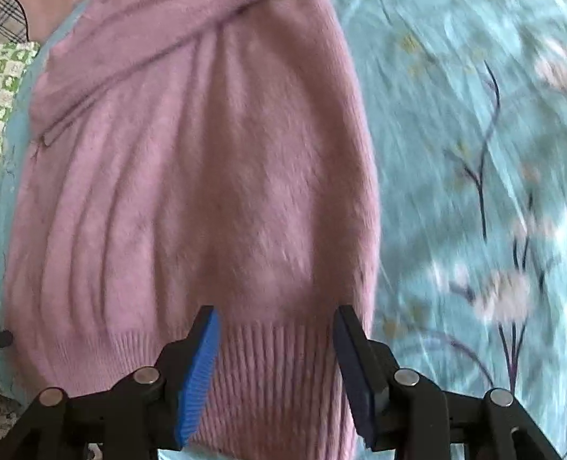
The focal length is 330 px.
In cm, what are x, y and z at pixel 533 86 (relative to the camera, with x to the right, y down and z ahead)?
(11.9, -6.8, 11.3)

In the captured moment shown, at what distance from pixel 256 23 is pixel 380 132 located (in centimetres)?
16.2

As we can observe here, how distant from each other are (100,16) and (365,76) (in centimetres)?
44.5

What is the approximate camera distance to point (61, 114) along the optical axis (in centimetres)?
33.6

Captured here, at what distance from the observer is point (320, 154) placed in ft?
0.512

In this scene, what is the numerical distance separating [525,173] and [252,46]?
0.200 metres

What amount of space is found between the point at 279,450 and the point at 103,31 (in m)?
0.494

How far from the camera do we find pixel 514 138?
112 mm

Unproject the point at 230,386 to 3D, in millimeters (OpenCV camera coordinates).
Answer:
(-26, 78, 151)

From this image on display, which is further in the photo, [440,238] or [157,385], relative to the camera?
[440,238]

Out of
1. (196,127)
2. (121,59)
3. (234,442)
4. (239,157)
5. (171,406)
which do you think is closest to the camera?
(171,406)

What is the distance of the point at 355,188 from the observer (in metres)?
0.138

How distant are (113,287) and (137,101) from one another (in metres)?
0.177

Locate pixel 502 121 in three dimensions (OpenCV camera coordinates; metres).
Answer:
(0.096, -0.048, 0.117)

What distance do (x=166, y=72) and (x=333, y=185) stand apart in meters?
0.222

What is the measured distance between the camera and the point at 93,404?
2.63 inches

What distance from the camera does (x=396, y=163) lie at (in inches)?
5.37

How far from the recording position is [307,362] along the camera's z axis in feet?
0.440

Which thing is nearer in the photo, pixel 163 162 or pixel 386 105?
pixel 386 105

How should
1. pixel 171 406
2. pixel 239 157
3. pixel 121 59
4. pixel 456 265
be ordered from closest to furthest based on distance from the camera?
pixel 171 406, pixel 456 265, pixel 239 157, pixel 121 59

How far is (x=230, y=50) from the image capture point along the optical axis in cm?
23.6

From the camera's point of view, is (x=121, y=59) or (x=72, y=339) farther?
(x=121, y=59)

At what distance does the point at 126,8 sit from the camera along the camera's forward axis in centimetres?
33.2
